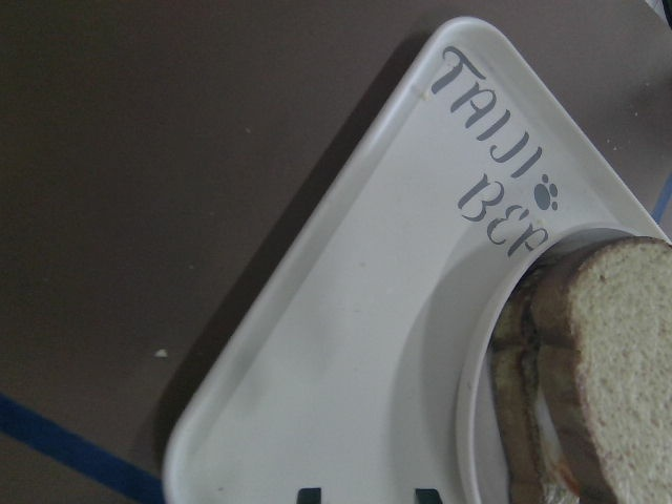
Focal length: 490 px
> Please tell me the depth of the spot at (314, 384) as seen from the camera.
Close to 20.8 centimetres.
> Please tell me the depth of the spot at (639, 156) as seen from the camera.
Close to 34.9 centimetres.
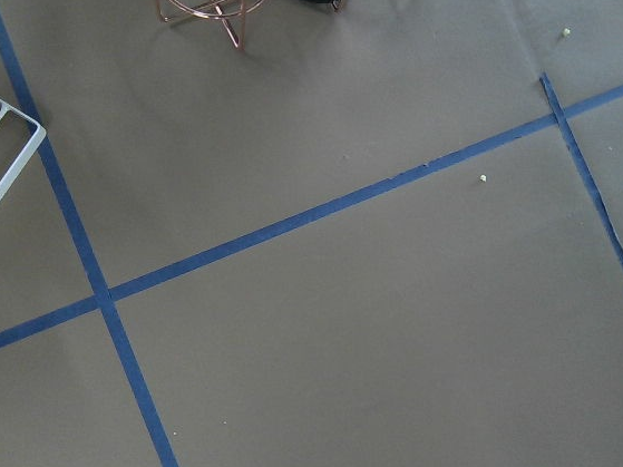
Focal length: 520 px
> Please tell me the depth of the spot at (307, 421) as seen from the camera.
Close to 38.2 centimetres.
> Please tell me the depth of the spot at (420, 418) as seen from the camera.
Close to 39.7 centimetres.
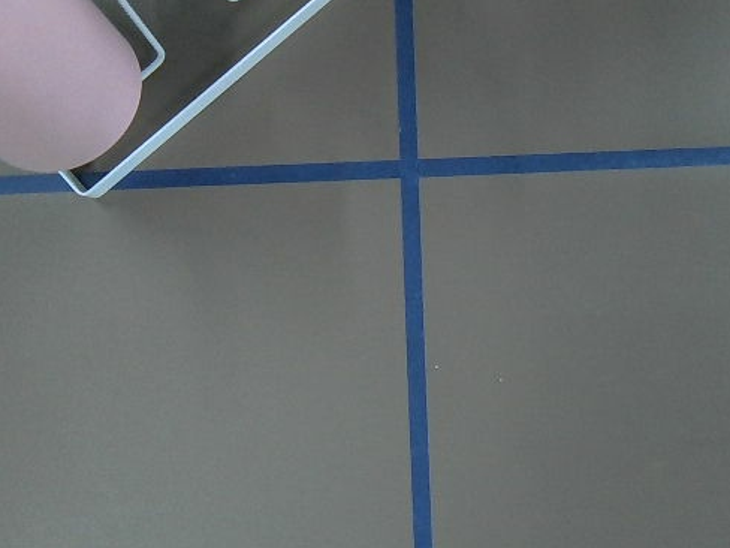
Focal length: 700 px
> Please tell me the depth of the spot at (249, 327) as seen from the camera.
Close to 38.0 centimetres.
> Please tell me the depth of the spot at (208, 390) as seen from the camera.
Close to 38.2 centimetres.
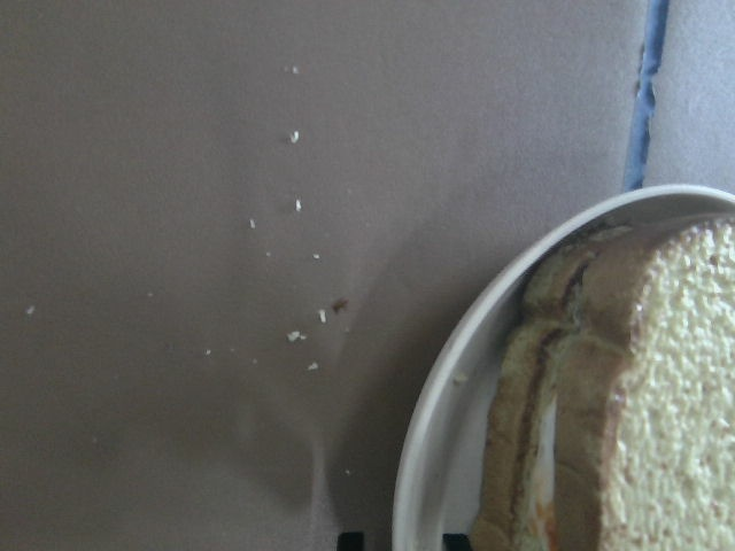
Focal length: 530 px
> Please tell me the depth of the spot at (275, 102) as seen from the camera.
Close to 14.8 centimetres.
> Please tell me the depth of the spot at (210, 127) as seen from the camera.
Close to 14.3 centimetres.
